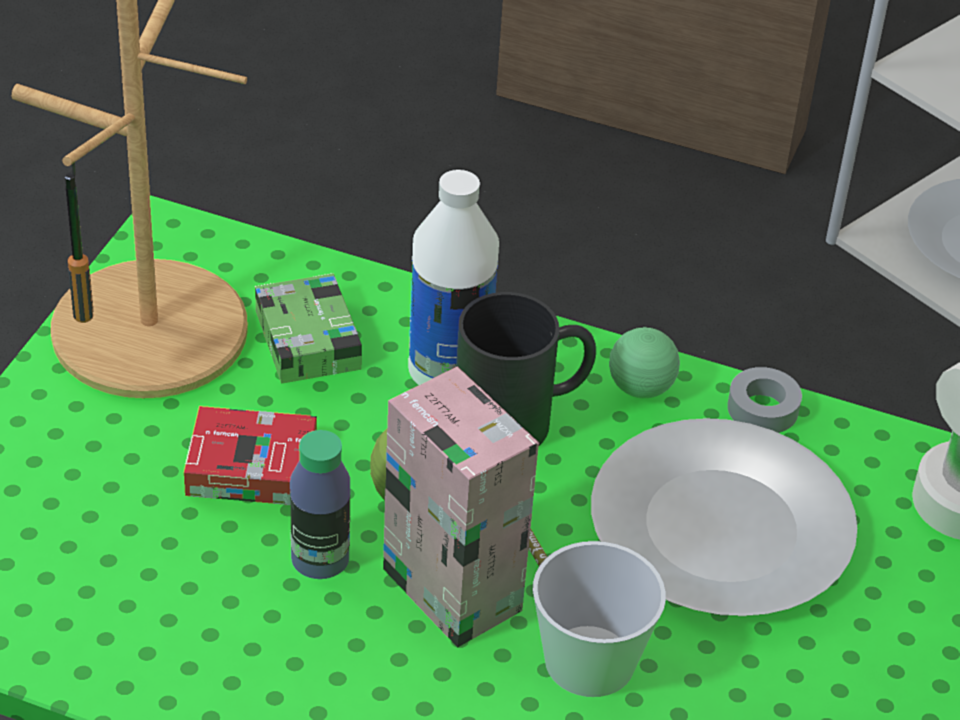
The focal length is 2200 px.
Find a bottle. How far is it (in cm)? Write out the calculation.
Location: (448, 273)
Opposite edges: (412, 276), (495, 280)
Span in pixels = √((495 − 412)² + (280 − 276)²) = 83 px
Actual span ≈ 6.4 cm
Distance = focal length × actual span ÷ span in pixels = 2200 × 6.4 ÷ 83 = 169.6 cm
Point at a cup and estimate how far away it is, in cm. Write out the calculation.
Location: (596, 609)
Opposite edges: (557, 682), (620, 546)
Span in pixels = √((620 − 557)² + (682 − 546)²) = 150 px
Actual span ≈ 10.5 cm
Distance = focal length × actual span ÷ span in pixels = 2200 × 10.5 ÷ 150 = 154.0 cm
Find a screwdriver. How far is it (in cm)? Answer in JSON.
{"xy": [77, 259], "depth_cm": 161.6}
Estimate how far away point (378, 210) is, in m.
2.920
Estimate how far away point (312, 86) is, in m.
3.111
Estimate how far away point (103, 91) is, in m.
3.078
